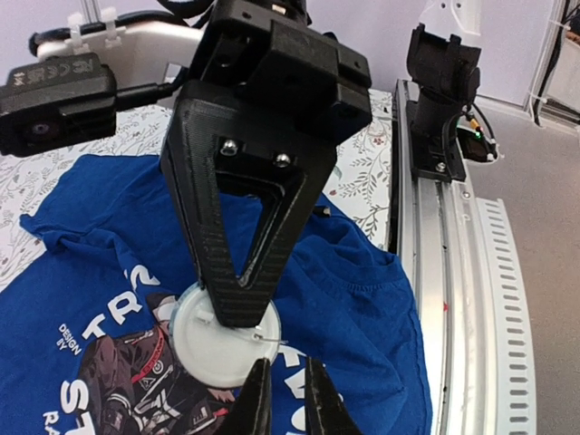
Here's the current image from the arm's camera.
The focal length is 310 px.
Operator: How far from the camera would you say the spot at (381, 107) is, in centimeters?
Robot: 46.2 cm
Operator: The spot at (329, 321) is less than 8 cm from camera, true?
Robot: No
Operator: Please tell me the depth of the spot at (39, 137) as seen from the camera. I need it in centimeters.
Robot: 9.2 cm
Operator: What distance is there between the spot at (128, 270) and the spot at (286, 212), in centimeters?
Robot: 17.1 cm
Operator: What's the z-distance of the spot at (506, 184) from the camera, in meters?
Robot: 0.324 m
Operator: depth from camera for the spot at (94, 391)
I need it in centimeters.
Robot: 17.8 cm
